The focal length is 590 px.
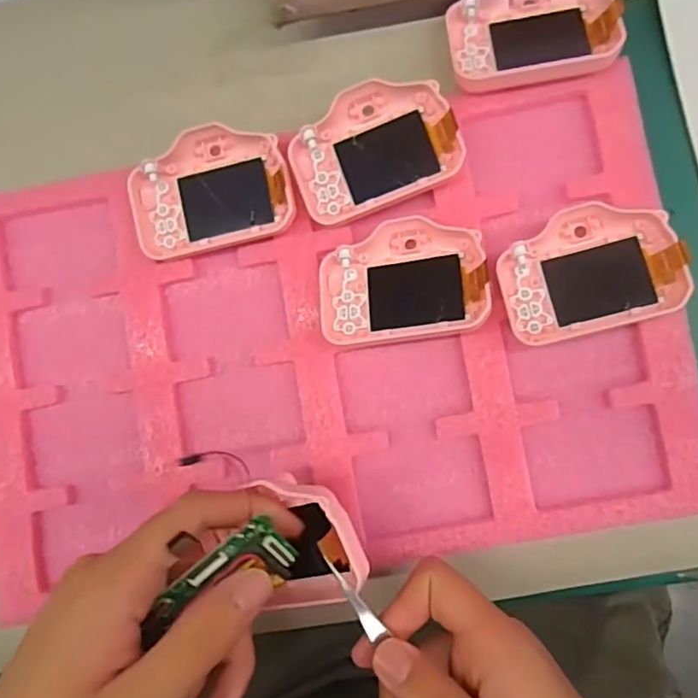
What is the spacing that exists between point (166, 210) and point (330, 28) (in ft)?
0.450

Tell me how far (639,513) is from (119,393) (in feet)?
0.893

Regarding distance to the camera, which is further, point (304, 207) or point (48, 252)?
point (48, 252)

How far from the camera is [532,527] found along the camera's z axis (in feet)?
0.939

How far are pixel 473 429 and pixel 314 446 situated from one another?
8.2cm

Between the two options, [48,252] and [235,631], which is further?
[48,252]

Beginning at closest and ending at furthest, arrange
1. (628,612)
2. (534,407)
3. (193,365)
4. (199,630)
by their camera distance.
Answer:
(199,630) < (534,407) < (193,365) < (628,612)

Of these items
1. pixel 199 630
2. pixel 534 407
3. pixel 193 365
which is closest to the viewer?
pixel 199 630

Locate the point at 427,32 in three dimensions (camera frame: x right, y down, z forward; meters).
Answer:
(0.043, -0.173, 0.319)

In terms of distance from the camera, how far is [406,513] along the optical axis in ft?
0.993

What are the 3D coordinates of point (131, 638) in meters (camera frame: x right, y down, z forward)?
(-0.080, 0.108, 0.225)

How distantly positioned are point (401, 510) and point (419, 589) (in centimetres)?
5.0

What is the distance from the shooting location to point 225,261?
0.320 m

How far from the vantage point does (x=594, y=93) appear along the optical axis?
29.5 centimetres

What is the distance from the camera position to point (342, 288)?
0.308 meters

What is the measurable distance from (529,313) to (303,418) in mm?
126

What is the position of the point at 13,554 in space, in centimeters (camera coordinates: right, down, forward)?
(-17.7, 10.9, 32.2)

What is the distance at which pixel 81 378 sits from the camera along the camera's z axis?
328mm

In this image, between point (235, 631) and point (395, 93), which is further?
point (395, 93)

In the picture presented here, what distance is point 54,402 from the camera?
1.079ft

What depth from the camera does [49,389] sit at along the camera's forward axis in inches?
12.92

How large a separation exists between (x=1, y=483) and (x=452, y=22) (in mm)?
339

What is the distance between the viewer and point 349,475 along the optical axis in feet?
0.996
